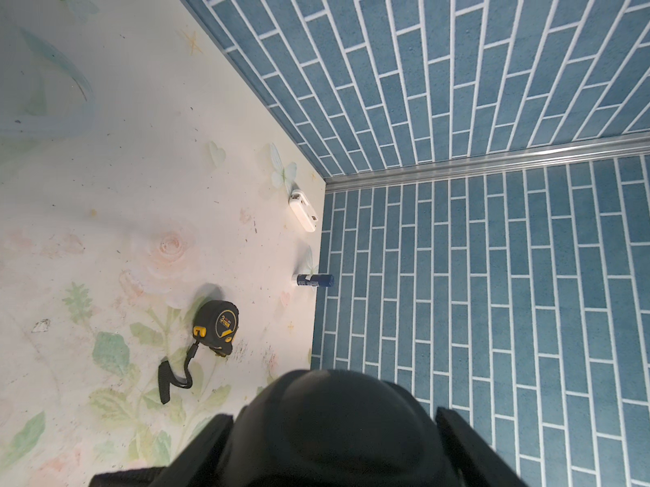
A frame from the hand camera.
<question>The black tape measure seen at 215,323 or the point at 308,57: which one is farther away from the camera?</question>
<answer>The point at 308,57 is more distant.</answer>
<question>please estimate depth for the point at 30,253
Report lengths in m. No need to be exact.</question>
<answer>Its depth is about 0.24 m.</answer>
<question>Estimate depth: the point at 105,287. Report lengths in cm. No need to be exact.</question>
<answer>29 cm or so.</answer>
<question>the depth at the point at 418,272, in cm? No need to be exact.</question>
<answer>The depth is 68 cm.</answer>
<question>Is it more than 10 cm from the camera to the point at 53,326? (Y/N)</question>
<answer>Y</answer>
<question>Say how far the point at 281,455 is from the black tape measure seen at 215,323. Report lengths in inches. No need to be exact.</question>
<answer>Just about 14 in.</answer>
